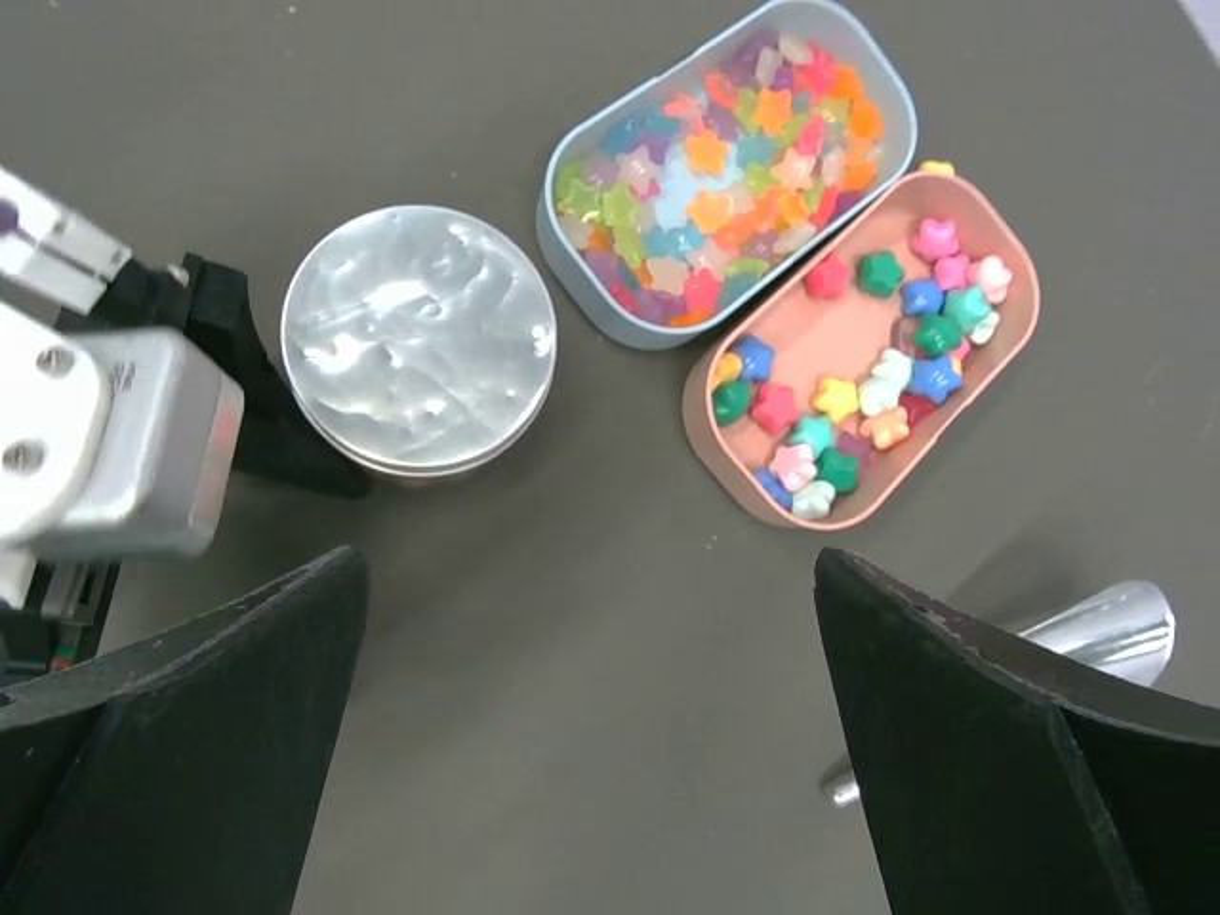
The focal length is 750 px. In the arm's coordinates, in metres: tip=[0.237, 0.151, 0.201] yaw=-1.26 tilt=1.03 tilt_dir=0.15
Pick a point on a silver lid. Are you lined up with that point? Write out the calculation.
Silver lid: pixel (416, 328)
Spot straight below the gripper: (484, 563)
Gap right in the picture ≈ -0.035 m
Gap up in the picture ≈ 0.072 m
Picture right, in the arm's axes = (cos(yaw), sin(yaw)) = (cos(-1.26), sin(-1.26)) = (0.306, -0.952)
Picture up, in the arm's axes = (-sin(yaw), cos(yaw)) = (0.952, 0.306)
Move = gap right × picture right + gap up × picture up = -0.035 × (0.306, -0.952) + 0.072 × (0.952, 0.306) = (0.058, 0.055) m
New position = tip + move = (0.237, 0.151) + (0.058, 0.055) = (0.295, 0.206) m
Distance to move = √(0.058² + 0.055²) = 0.080 m
Lined up (within 0.02 m)? 0.080 ≥ 0.02, so no
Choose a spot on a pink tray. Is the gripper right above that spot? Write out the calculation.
Pink tray: pixel (835, 338)
Spot straight below the gripper: (484, 563)
Gap right in the picture ≈ 0.171 m
Gap up in the picture ≈ 0.114 m
Picture right, in the arm's axes = (cos(yaw), sin(yaw)) = (cos(-1.26), sin(-1.26)) = (0.306, -0.952)
Picture up, in the arm's axes = (-sin(yaw), cos(yaw)) = (0.952, 0.306)
Move = gap right × picture right + gap up × picture up = 0.171 × (0.306, -0.952) + 0.114 × (0.952, 0.306) = (0.161, -0.128) m
New position = tip + move = (0.237, 0.151) + (0.161, -0.128) = (0.398, 0.023) m
Distance to move = √(0.161² + (-0.128)²) = 0.206 m
Lined up (within 0.02 m)? 0.206 ≥ 0.02, so no
